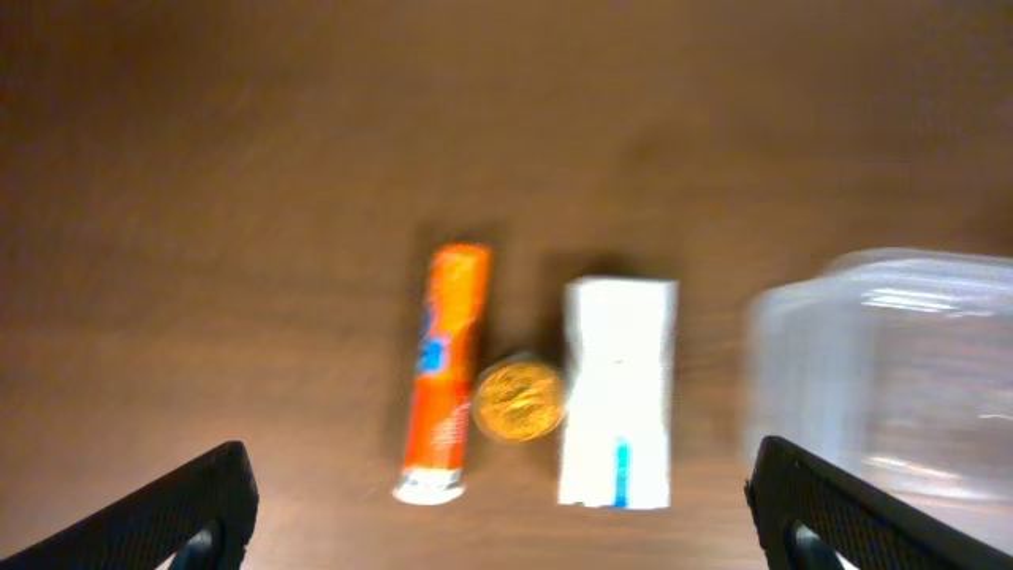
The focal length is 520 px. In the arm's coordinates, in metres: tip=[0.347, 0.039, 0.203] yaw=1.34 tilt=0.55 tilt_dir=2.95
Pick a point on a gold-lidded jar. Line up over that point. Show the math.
Gold-lidded jar: pixel (518, 409)
Going straight down, the gripper lands at: (513, 384)
Gap right in the image ≈ 0.002 m
Gap up in the image ≈ -0.013 m
Image right, in the arm's axes = (cos(yaw), sin(yaw)) = (cos(1.34), sin(1.34)) = (0.229, 0.973)
Image up, in the arm's axes = (-sin(yaw), cos(yaw)) = (-0.973, 0.229)
Move = gap right × image right + gap up × image up = 0.002 × (0.229, 0.973) + (-0.013) × (-0.973, 0.229) = (0.013, -0.001) m
Goal = tip + move = (0.347, 0.039) + (0.013, -0.001) = (0.360, 0.038) m
Distance to move = √(0.013² + (-0.001)²) = 0.013 m
Lined up before moving (within 0.02 m)? 0.013 < 0.02, so yes
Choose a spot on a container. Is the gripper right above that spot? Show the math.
Container: pixel (880, 339)
Going straight down, the gripper lands at: (513, 384)
Gap right in the image ≈ 0.222 m
Gap up in the image ≈ 0.025 m
Image right, in the arm's axes = (cos(yaw), sin(yaw)) = (cos(1.34), sin(1.34)) = (0.229, 0.973)
Image up, in the arm's axes = (-sin(yaw), cos(yaw)) = (-0.973, 0.229)
Move = gap right × image right + gap up × image up = 0.222 × (0.229, 0.973) + 0.025 × (-0.973, 0.229) = (0.027, 0.222) m
Goal = tip + move = (0.347, 0.039) + (0.027, 0.222) = (0.374, 0.261) m
Distance to move = √(0.027² + 0.222²) = 0.224 m
Lined up (within 0.02 m)? 0.224 ≥ 0.02, so no
